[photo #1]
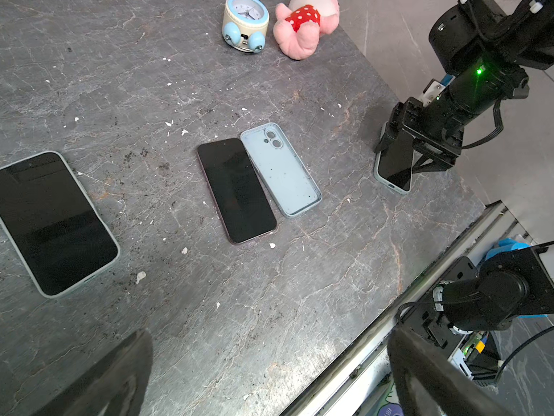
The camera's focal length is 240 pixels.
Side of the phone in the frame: left.
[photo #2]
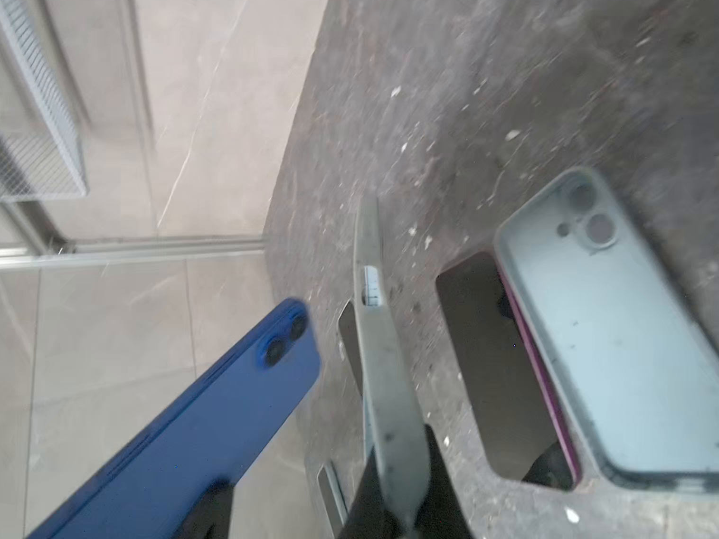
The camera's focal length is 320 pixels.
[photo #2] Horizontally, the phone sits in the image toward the right.
